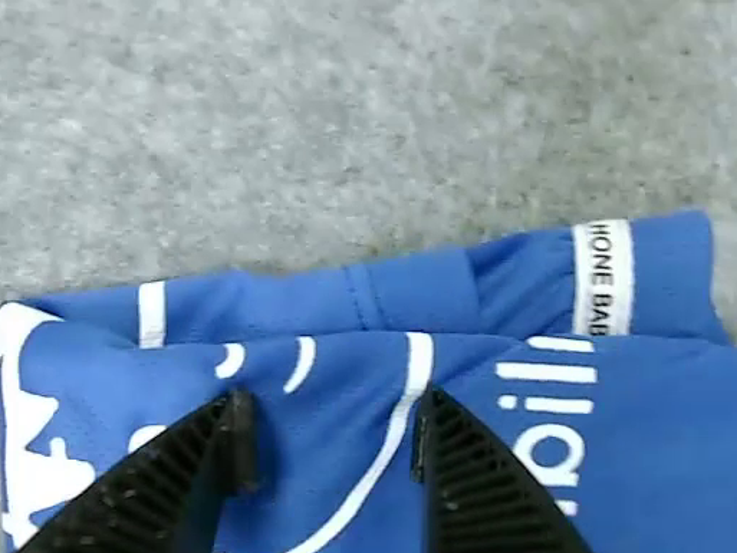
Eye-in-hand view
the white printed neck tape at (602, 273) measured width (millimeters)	12
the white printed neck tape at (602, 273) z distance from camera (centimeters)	13.3
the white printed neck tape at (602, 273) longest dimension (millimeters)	23
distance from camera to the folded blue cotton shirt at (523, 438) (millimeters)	128
